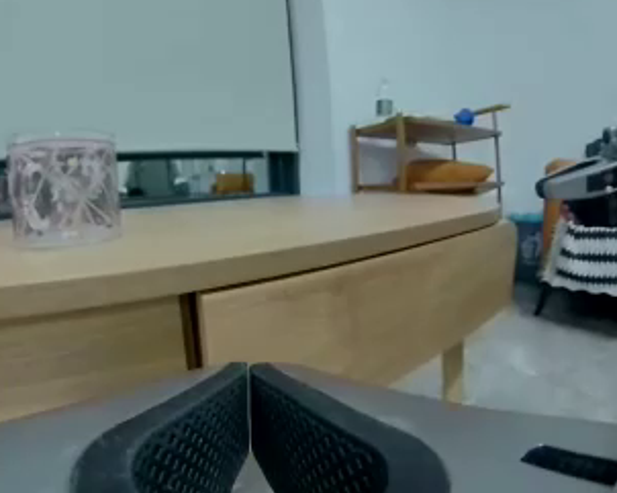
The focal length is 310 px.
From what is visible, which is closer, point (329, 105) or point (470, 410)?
point (470, 410)

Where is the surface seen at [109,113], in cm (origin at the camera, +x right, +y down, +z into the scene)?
(-65.4, -44.5, 82.9)

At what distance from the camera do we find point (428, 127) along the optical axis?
1065mm

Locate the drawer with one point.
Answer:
(356, 303)

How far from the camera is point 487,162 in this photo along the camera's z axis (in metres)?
1.632

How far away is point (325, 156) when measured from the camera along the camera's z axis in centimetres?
118.9

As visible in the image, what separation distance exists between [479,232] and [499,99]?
163.8 centimetres

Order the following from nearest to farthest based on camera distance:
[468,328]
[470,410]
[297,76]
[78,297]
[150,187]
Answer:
[470,410] < [78,297] < [468,328] < [150,187] < [297,76]

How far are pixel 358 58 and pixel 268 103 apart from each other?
416 mm

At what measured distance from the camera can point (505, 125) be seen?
1.497m

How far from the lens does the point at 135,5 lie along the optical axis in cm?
79.2

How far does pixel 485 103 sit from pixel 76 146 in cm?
192.8

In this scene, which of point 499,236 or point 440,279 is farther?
point 499,236

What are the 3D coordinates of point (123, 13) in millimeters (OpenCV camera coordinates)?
(-618, -828, 775)

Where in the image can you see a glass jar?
(64, 191)

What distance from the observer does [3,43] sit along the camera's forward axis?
0.558m

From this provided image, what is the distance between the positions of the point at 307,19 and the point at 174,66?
0.598 m

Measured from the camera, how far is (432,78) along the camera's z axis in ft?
4.675

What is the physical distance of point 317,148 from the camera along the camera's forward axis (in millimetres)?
1220
